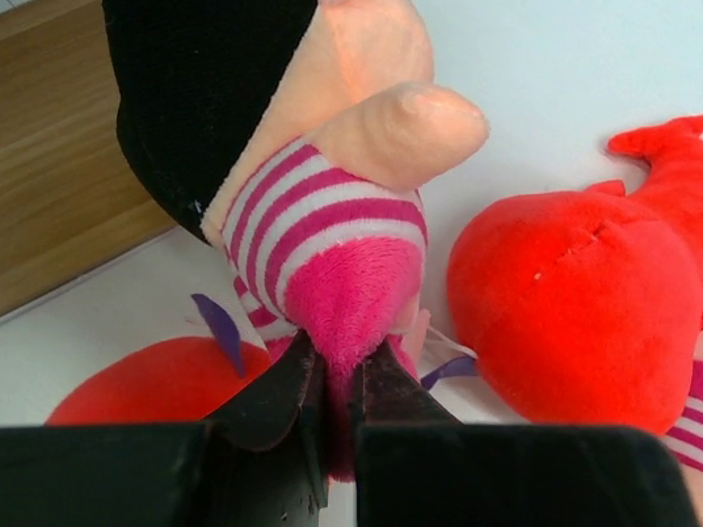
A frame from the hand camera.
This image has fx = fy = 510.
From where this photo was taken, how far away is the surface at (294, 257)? 0.118m
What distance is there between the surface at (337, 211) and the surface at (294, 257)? 0.014m
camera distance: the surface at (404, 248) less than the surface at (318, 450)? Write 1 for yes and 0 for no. 0
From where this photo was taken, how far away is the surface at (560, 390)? 0.207m
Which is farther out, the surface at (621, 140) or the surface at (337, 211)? the surface at (621, 140)
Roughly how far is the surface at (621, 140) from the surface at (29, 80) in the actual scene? 0.371m
